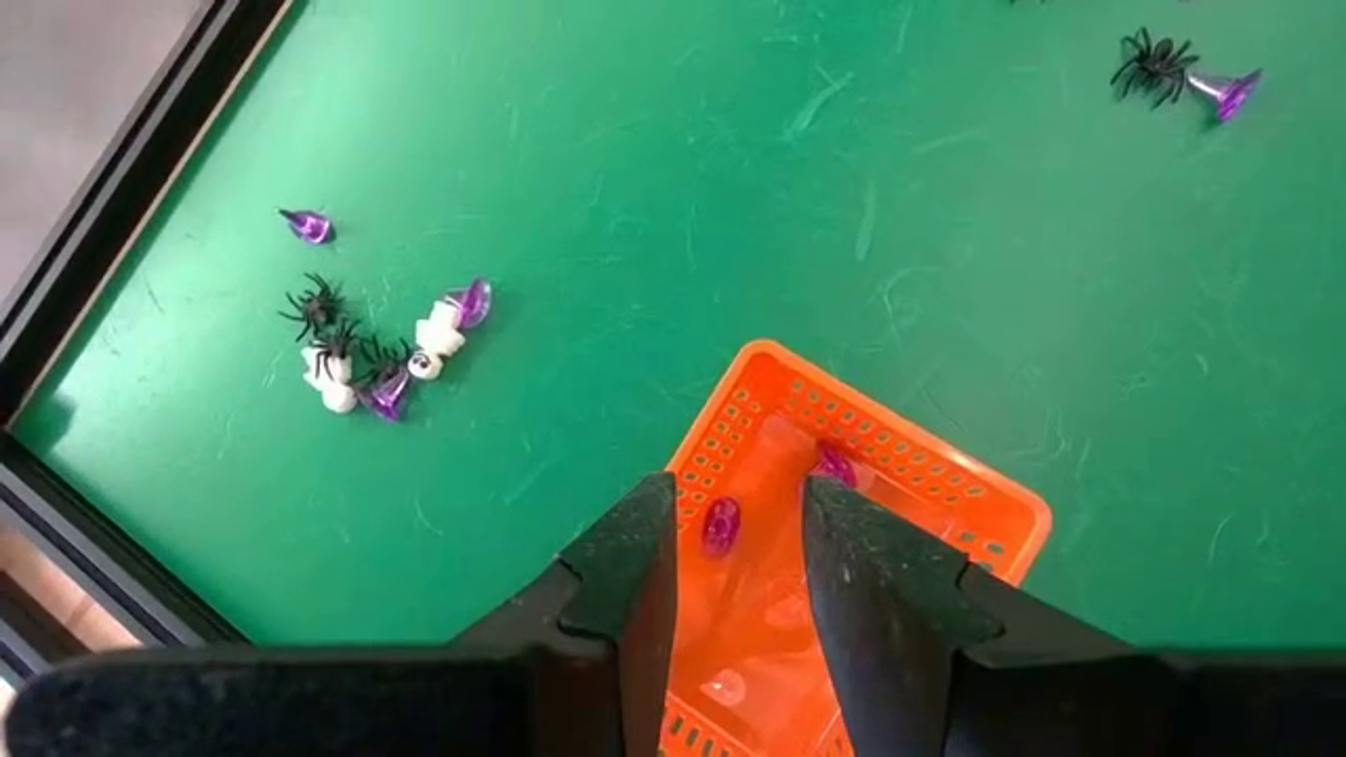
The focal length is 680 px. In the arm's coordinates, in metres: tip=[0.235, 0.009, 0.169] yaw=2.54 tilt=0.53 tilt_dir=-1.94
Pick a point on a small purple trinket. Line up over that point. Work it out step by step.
Small purple trinket: pixel (722, 524)
Spot straight below the gripper: (764, 500)
Offset right in the image ≈ -0.018 m
Offset up in the image ≈ -0.010 m
Image right, in the arm's axes = (cos(yaw), sin(yaw)) = (cos(2.54), sin(2.54)) = (-0.824, 0.566)
Image up, in the arm's axes = (-sin(yaw), cos(yaw)) = (-0.566, -0.824)
Move = offset right * image right + offset up * image up = -0.018 * (-0.824, 0.566) + (-0.010) * (-0.566, -0.824) = (0.020, -0.002) m
Goal = tip + move = (0.235, 0.009) + (0.020, -0.002) = (0.255, 0.007) m
Length of the move = sqrt(0.020^2 + (-0.002)^2) = 0.02010 m
Lined up already (within 0.02 m)? 0.02010 >= 0.02, so no
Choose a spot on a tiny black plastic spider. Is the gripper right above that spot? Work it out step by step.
Tiny black plastic spider: pixel (1157, 64)
Spot straight below the gripper: (764, 500)
Offset right in the image ≈ 0.165 m
Offset up in the image ≈ 0.175 m
Image right, in the arm's axes = (cos(yaw), sin(yaw)) = (cos(2.54), sin(2.54)) = (-0.824, 0.566)
Image up, in the arm's axes = (-sin(yaw), cos(yaw)) = (-0.566, -0.824)
Move = offset right * image right + offset up * image up = 0.165 * (-0.824, 0.566) + 0.175 * (-0.566, -0.824) = (-0.235, -0.051) m
Goal = tip + move = (0.235, 0.009) + (-0.235, -0.051) = (0.000, -0.042) m
Length of the move = sqrt((-0.235)^2 + (-0.051)^2) = 0.240 m
Lined up (within 0.02 m)? 0.240 >= 0.02, so no
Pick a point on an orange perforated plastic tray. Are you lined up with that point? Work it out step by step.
Orange perforated plastic tray: pixel (749, 705)
Spot straight below the gripper: (764, 500)
Offset right in the image ≈ -0.009 m
Offset up in the image ≈ -0.081 m
Image right, in the arm's axes = (cos(yaw), sin(yaw)) = (cos(2.54), sin(2.54)) = (-0.824, 0.566)
Image up, in the arm's axes = (-sin(yaw), cos(yaw)) = (-0.566, -0.824)
Move = offset right * image right + offset up * image up = -0.009 * (-0.824, 0.566) + (-0.081) * (-0.566, -0.824) = (0.053, 0.062) m
Goal = tip + move = (0.235, 0.009) + (0.053, 0.062) = (0.288, 0.071) m
Length of the move = sqrt(0.053^2 + 0.062^2) = 0.082 m
Lined up (within 0.02 m)? 0.082 >= 0.02, so no
